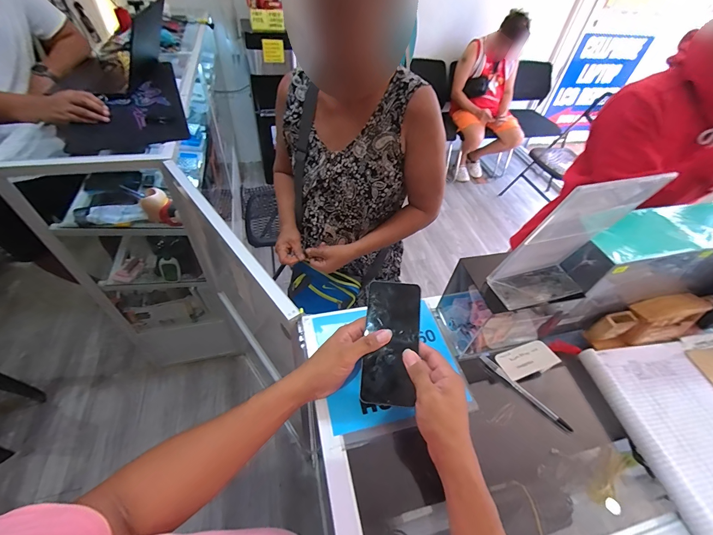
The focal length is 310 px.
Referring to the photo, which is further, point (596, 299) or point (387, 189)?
point (387, 189)

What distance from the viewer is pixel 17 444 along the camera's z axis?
112.7 centimetres

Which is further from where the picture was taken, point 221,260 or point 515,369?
point 221,260

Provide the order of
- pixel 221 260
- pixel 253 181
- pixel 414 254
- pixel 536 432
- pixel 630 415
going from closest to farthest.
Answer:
1. pixel 630 415
2. pixel 536 432
3. pixel 221 260
4. pixel 414 254
5. pixel 253 181

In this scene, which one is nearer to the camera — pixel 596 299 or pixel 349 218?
pixel 596 299

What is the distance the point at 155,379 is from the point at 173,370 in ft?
0.237

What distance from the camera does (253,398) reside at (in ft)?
1.322

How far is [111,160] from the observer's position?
0.718m

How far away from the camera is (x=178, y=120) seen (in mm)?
913

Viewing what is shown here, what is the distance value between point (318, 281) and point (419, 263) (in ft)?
4.339

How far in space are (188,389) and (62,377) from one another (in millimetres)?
489

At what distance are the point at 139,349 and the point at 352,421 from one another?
1337 millimetres

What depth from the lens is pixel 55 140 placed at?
82.9cm

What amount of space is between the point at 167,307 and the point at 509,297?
117.1cm

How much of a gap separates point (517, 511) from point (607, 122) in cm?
85.1

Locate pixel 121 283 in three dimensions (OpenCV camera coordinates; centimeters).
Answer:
(-76.0, 5.0, 101.5)

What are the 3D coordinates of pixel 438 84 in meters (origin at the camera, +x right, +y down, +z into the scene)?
(0.639, -1.425, 2.444)

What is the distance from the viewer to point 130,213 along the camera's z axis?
0.896 metres

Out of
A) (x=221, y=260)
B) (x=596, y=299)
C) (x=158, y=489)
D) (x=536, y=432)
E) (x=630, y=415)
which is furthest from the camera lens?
(x=221, y=260)

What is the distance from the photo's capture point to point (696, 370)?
0.517 metres

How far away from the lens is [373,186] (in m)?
0.705

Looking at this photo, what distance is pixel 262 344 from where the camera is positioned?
62.27 inches

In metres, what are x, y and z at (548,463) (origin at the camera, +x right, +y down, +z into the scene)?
(0.384, 0.390, 0.626)
